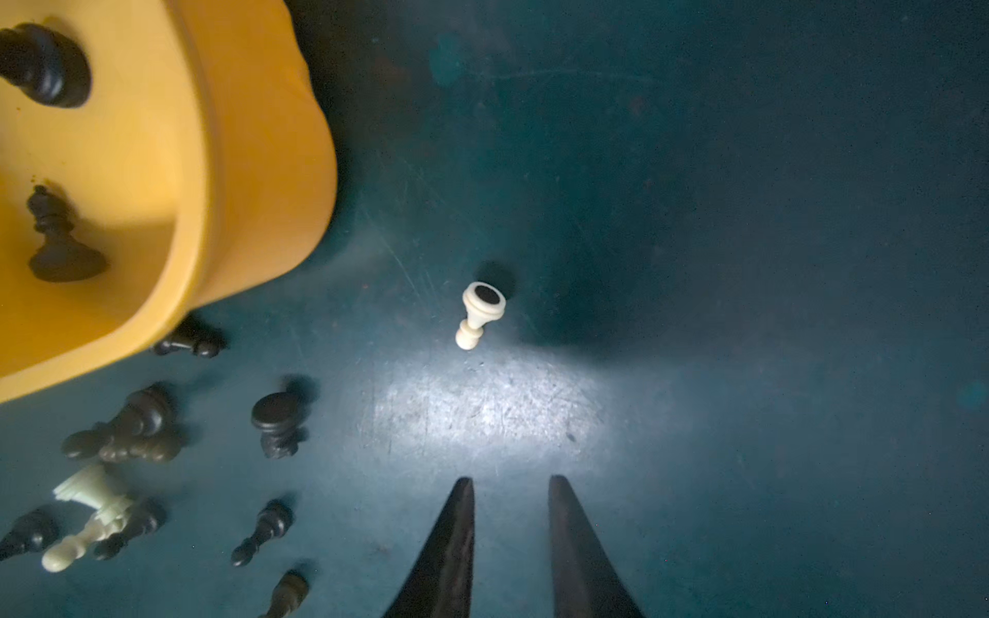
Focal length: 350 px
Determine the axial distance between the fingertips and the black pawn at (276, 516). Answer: 4.4cm
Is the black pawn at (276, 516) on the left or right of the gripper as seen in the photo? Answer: Left
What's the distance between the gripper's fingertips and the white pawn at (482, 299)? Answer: 6.2cm
